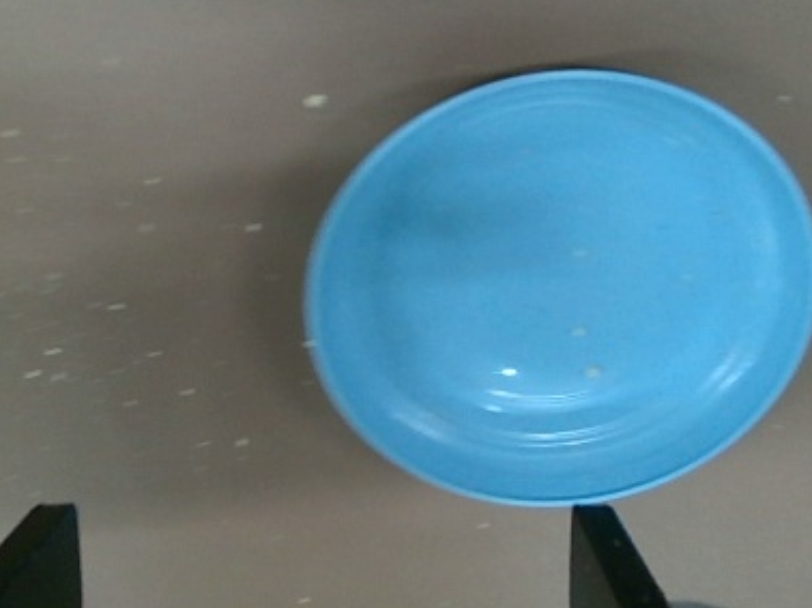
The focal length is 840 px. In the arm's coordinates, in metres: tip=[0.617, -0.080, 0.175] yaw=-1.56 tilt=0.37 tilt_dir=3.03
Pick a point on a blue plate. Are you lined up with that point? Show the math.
Blue plate: pixel (568, 271)
Where the gripper would land: (372, 170)
Offset right in the image ≈ 0.080 m
Offset up in the image ≈ -0.051 m
Image right, in the arm's axes = (cos(yaw), sin(yaw)) = (cos(-1.56), sin(-1.56)) = (0.011, -1.000)
Image up, in the arm's axes = (-sin(yaw), cos(yaw)) = (1.000, 0.011)
Move = offset right · image right + offset up · image up = 0.080 · (0.011, -1.000) + (-0.051) · (1.000, 0.011) = (-0.050, -0.081) m
Target = tip + move = (0.617, -0.080) + (-0.050, -0.081) = (0.567, -0.161) m
Length of the move = √((-0.050)² + (-0.081)²) = 0.095 m
Lined up (within 0.02 m)? 0.095 ≥ 0.02, so no
